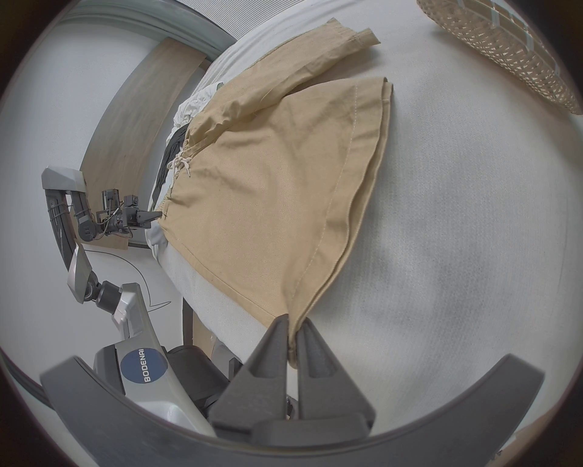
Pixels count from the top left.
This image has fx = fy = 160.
### In terms of depth, which comes first from the camera: the spot at (303, 191) or the spot at (389, 341)?
(a) the spot at (303, 191)
(b) the spot at (389, 341)
b

### What's nearer the camera in this picture, the spot at (326, 115) or the spot at (231, 231)?
(a) the spot at (231, 231)
(b) the spot at (326, 115)
b

### Report the depth value at the spot at (427, 298).
(a) 4.7 centimeters
(b) 7.5 centimeters
(c) 11.8 centimeters
(d) 3.0 centimeters
b

### Give me the range from the camera to the spot at (419, 171).
(a) 8.4 centimeters
(b) 15.4 centimeters
a

### Estimate the camera's range to the spot at (216, 302).
(a) 7.1 centimeters
(b) 20.4 centimeters
(c) 14.3 centimeters
(d) 10.1 centimeters
b

### Measure how far the spot at (303, 191) and the spot at (389, 341) are from each other.
(a) 7.6 centimeters
(b) 13.3 centimeters
(c) 4.4 centimeters
(d) 2.5 centimeters
b

